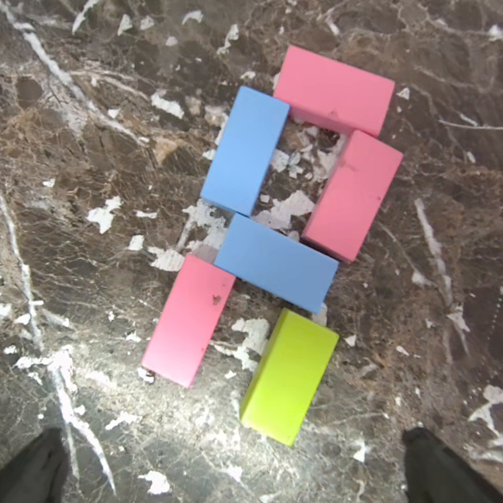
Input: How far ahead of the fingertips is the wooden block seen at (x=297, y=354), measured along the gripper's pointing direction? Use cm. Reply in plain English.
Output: Along the gripper's pointing direction, the wooden block seen at (x=297, y=354) lies ahead of the fingertips by 8 cm.
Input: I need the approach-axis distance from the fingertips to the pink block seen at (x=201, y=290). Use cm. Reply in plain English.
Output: The forward offset of the pink block seen at (x=201, y=290) from the gripper's fingertips along the gripper's axis is 9 cm.
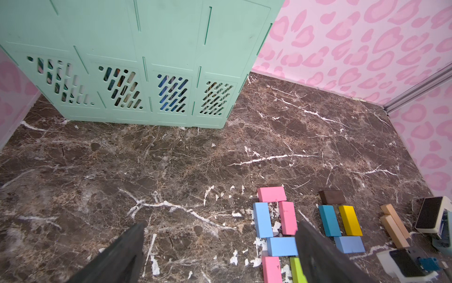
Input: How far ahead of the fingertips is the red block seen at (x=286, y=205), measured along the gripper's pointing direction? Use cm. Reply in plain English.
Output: Along the gripper's pointing direction, the red block seen at (x=286, y=205) lies ahead of the fingertips by 18 cm.
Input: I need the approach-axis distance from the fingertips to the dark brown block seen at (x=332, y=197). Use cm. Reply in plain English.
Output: The forward offset of the dark brown block seen at (x=332, y=197) from the gripper's fingertips along the gripper's axis is 23 cm.
